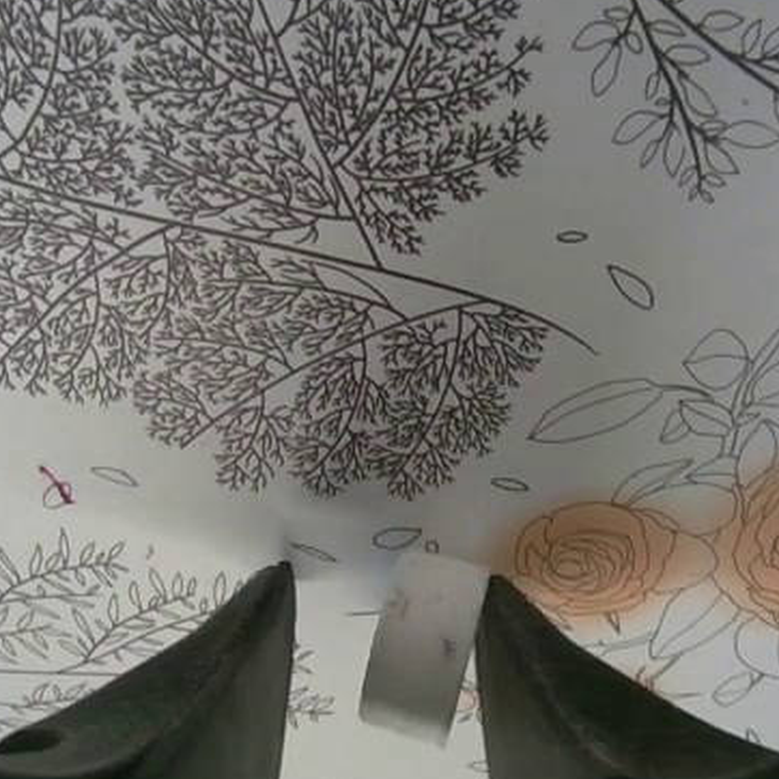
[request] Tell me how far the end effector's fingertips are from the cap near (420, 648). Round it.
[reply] Around 2 centimeters to the cap near (420, 648).
